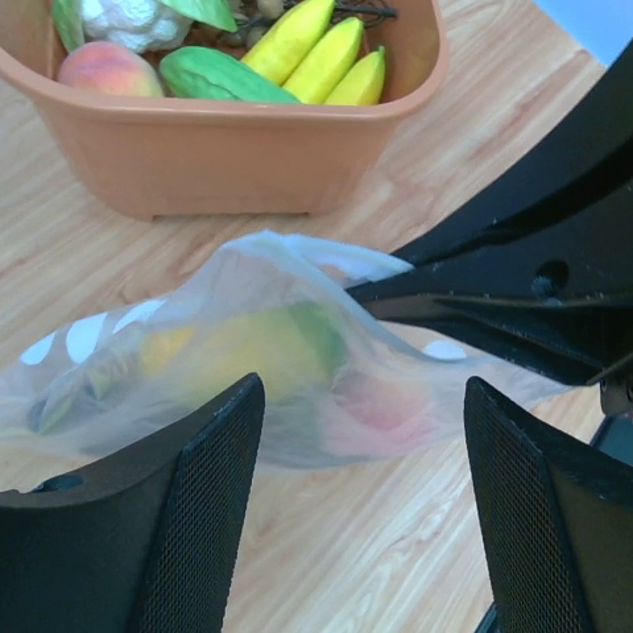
> Depth reading at the peach at pixel x=100, y=66, in centimetres? Roughly is fine. Tell me briefly.
35 cm from the camera.
> L/R offset to the peach at pixel x=100, y=66 from the tips, in centimetres? Roughly is fine. Tell me briefly.
Approximately 18 cm left.
